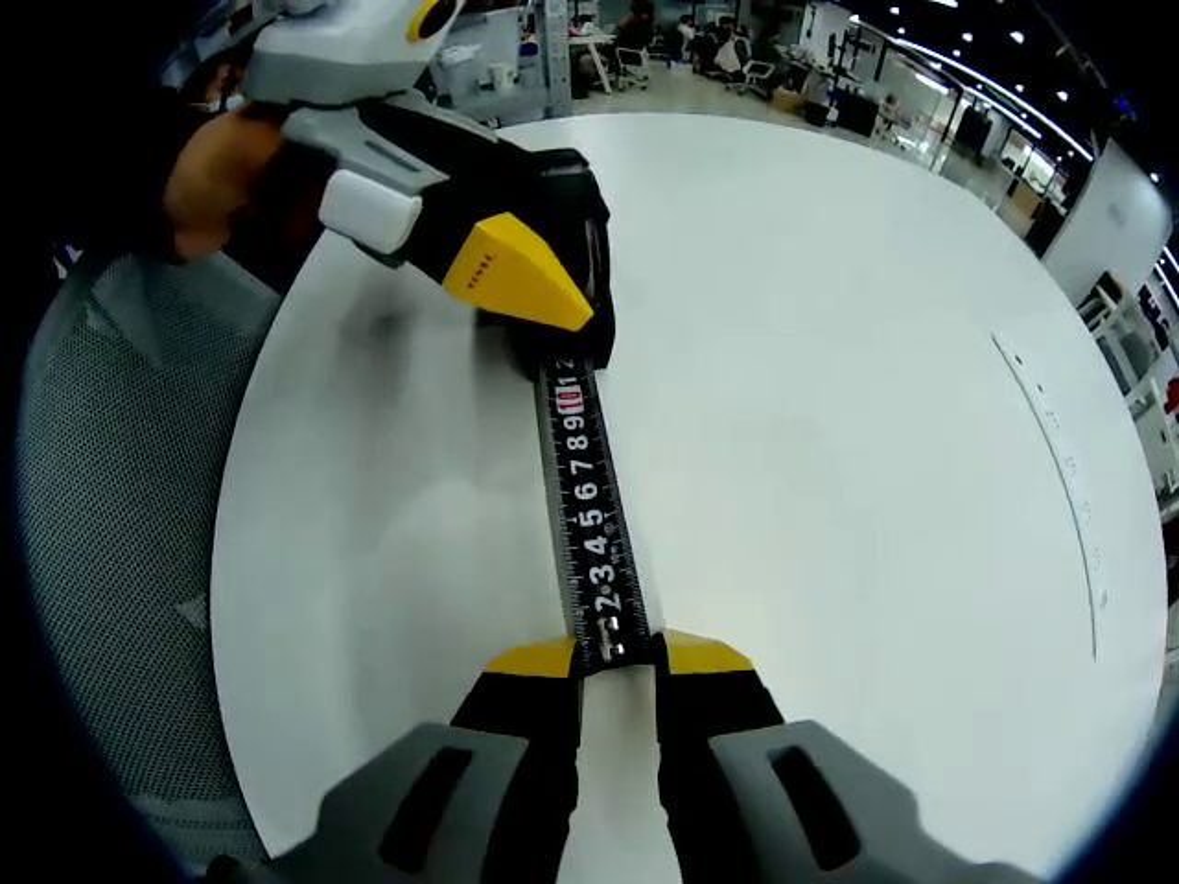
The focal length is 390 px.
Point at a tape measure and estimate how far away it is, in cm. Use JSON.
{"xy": [595, 557], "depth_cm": 12.4}
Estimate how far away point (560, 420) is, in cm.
14.6
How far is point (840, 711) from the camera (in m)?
0.108
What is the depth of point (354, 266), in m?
0.233
